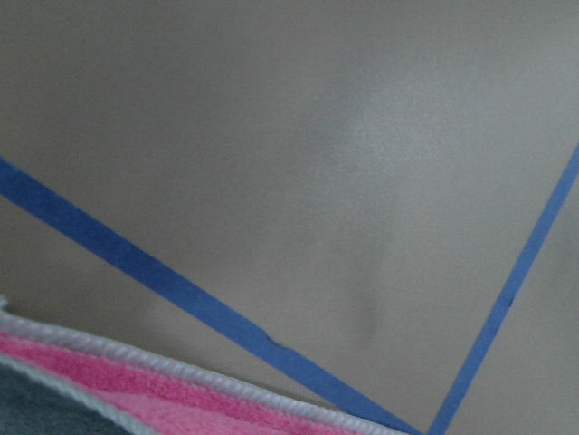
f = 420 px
Input: how much behind point [149, 345] is point [372, 135]
Reply in plain English.
Output: Relative to the camera, point [372, 135] is deeper than point [149, 345] by 30 millimetres.
Input: how much behind point [136, 225] is point [546, 304]
Reply in plain English.
Output: Relative to the camera, point [546, 304] is deeper than point [136, 225] by 71 millimetres.
Input: how much behind point [234, 18] is point [393, 362]
Reply in plain English.
Output: Relative to the camera, point [393, 362] is deeper than point [234, 18] by 28 millimetres.
Input: For this image, determine the depth of point [92, 263]. Reply in plain English.
Output: Point [92, 263] has a depth from the camera of 149 millimetres.
